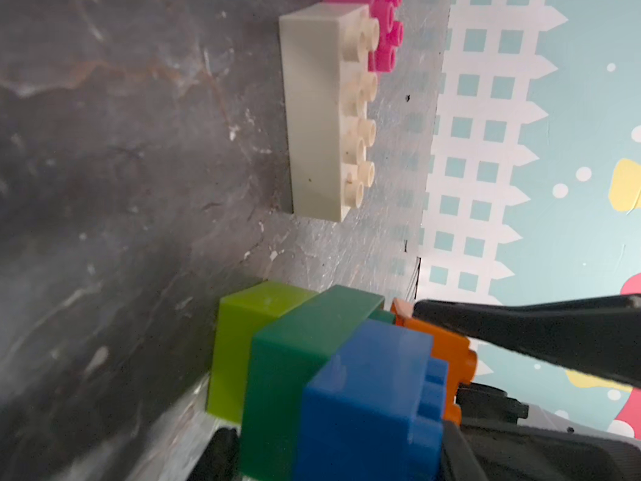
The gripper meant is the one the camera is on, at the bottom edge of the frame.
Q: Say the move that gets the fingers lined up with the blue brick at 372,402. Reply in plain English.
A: In the plane perpendicular to the gripper's axis, the tool must move to align with the blue brick at 372,402 by 0.9 cm to the right and 2.0 cm up.
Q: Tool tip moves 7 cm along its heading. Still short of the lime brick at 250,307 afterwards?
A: no
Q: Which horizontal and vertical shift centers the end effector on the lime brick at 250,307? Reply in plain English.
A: To aim the arm at the lime brick at 250,307, jog it 2.1 cm to the left and 1.8 cm up.
